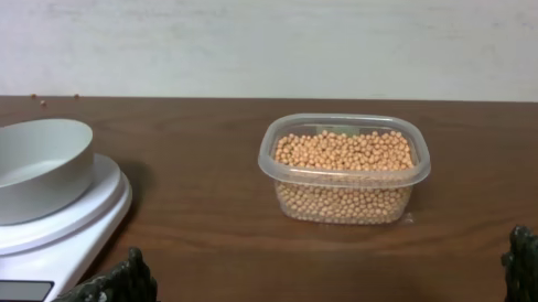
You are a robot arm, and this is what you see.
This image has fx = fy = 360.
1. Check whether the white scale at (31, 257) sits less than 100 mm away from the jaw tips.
no
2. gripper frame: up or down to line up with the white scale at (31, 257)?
down
